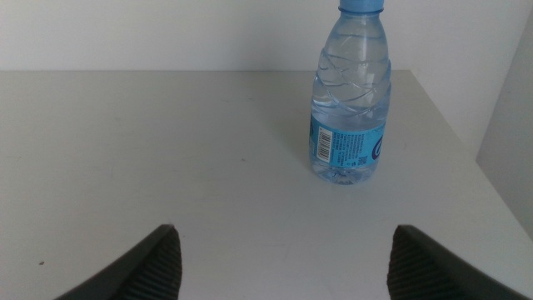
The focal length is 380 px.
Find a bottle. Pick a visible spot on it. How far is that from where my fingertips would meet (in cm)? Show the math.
Where the fingertips would meet: at (287, 250), depth ≈ 11.9 cm
Bottle: at (351, 97), depth ≈ 29.9 cm
Ahead = object depth − fingertip depth = 29.9 − 11.9 = 18.0 cm
Right of the fingertips ≈ 6.1 cm
Down from the fingertips ≈ -7.3 cm
Total distance = √(ahead² + right² + down²) = √(18.0² + 6.1² + (-7.3)²) = 20.4 cm
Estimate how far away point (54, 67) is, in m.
0.576
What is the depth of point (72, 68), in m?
0.578
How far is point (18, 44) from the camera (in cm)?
55.4
